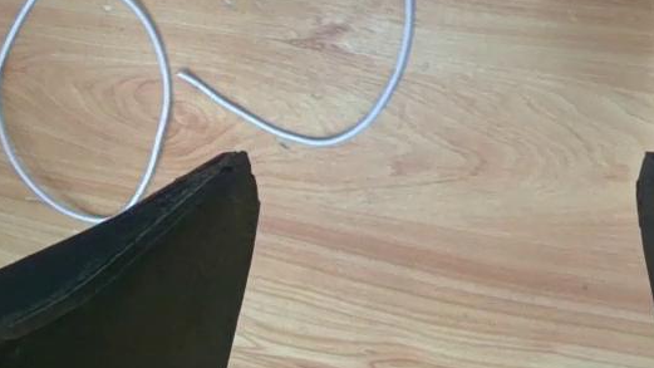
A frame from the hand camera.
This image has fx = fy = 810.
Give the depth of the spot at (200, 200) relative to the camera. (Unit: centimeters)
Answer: I'd estimate 12.5 centimeters.
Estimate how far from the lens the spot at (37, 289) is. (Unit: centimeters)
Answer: It's 9.3 centimeters away.
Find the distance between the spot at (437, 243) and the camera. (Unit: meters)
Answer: I'd say 0.298 meters.
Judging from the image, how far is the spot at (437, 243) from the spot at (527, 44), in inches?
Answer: About 3.2 inches apart.
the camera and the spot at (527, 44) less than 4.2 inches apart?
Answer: no
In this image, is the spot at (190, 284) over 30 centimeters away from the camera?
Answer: no
